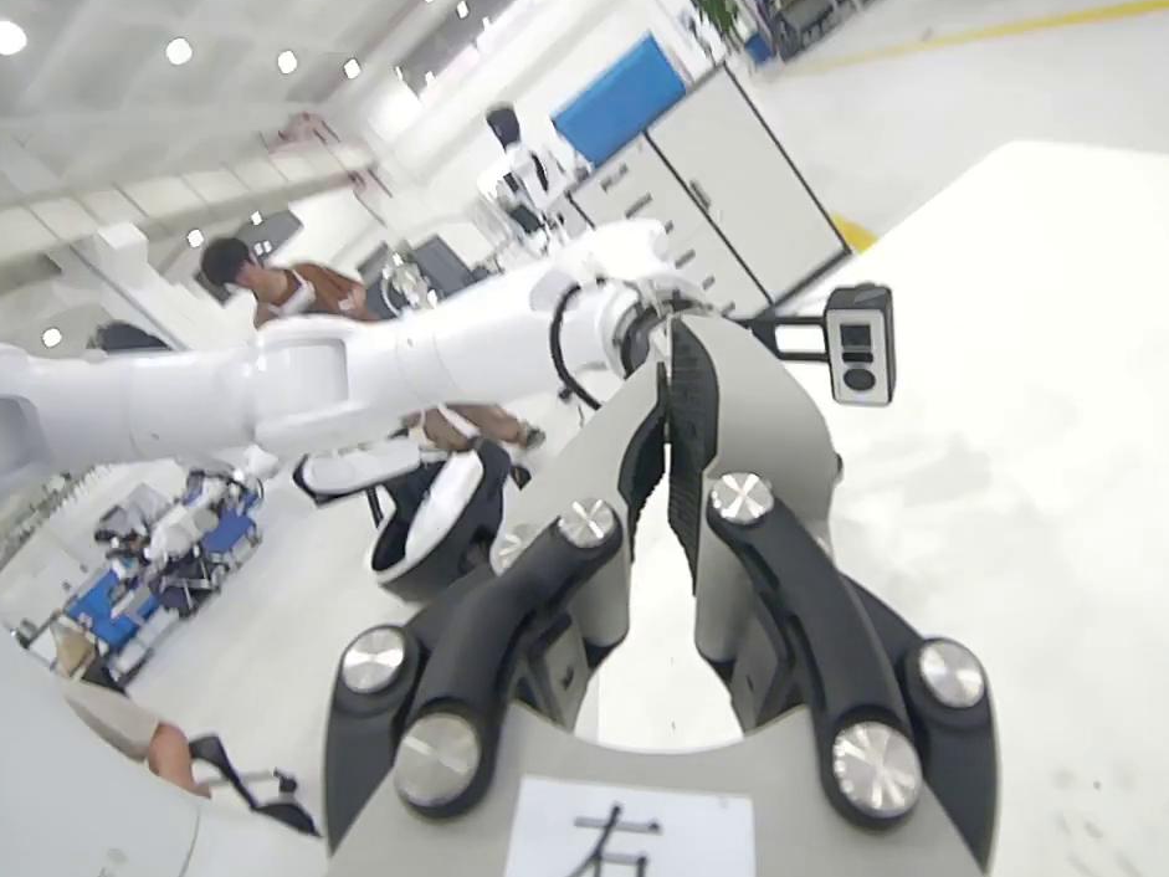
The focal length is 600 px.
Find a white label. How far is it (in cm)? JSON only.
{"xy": [601, 860], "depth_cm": 5.2}
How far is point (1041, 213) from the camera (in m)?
0.500
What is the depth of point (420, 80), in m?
6.168
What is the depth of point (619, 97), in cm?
240.4
